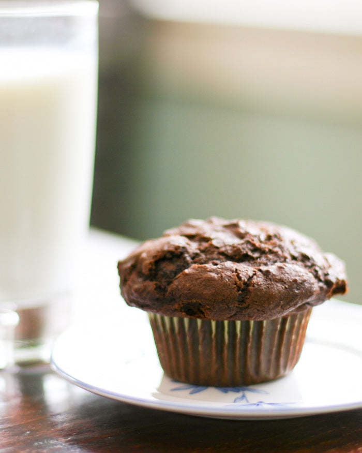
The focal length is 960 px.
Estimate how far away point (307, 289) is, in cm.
35.2
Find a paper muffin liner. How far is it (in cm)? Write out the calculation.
Location: (229, 348)
Edge pixels: (157, 350), (302, 347)
Apparent size = √((302 − 157)² + (350 − 347)²) = 145 px
Real size ≈ 5.5 cm
Depth = focal length × real size / apparent size = 960 × 5.5 / 145 = 36.4 cm
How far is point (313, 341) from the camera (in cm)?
40.4
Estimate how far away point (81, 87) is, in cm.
42.6
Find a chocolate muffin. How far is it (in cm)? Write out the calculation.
Location: (229, 298)
Edge pixels: (127, 303), (346, 290)
Apparent size = √((346 − 127)² + (303 − 290)²) = 219 px
Real size ≈ 8.3 cm
Depth = focal length × real size / apparent size = 960 × 8.3 / 219 = 36.4 cm
